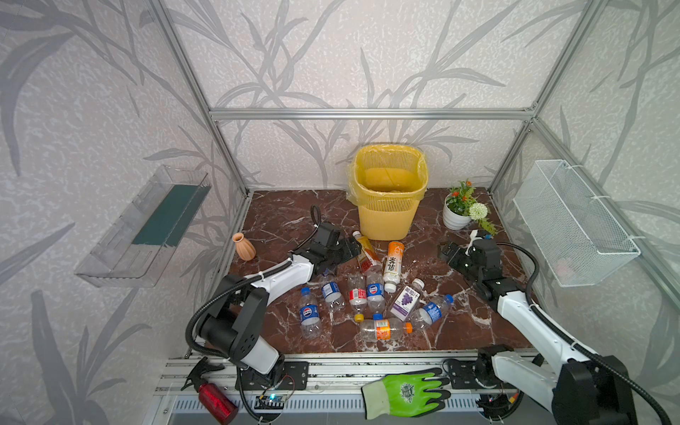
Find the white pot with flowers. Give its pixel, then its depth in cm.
(460, 208), 105.5 cm
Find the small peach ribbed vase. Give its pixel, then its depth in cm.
(245, 249), 93.7 cm
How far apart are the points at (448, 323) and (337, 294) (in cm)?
37.4
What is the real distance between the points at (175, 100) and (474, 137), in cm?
107.5
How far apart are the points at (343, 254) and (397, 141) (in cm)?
54.2
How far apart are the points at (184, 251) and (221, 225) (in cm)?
23.7
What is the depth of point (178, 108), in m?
0.83
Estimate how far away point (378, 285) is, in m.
0.87
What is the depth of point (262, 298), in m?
0.46
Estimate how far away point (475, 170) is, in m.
1.20
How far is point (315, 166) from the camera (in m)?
1.18
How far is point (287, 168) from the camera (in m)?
1.18
